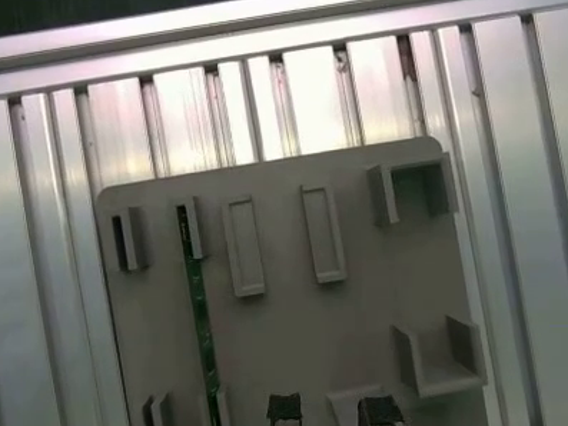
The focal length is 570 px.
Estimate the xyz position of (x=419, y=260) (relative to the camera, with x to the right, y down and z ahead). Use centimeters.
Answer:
(8.1, 2.8, 33.5)

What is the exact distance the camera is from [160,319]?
33.2 cm

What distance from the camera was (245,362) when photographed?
1.090ft

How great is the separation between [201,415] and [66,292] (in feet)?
0.35

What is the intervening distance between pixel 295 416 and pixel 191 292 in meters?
0.17

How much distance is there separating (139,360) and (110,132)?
13.7 cm

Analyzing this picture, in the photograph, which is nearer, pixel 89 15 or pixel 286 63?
pixel 286 63

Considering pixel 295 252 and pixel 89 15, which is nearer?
pixel 295 252

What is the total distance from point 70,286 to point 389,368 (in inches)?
7.67

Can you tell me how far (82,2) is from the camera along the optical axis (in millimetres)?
1163

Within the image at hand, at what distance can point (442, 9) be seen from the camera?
0.34 metres

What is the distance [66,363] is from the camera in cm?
33.7

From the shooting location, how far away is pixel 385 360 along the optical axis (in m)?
0.33

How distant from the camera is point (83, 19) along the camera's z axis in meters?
1.16

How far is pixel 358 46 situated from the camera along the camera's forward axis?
1.132ft

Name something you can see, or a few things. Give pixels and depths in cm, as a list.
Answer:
- ribbed metal table [13, 283]: 33.8 cm
- grey holder plate [412, 212]: 33.7 cm

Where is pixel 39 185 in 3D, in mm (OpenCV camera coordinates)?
(-146, -17, 341)
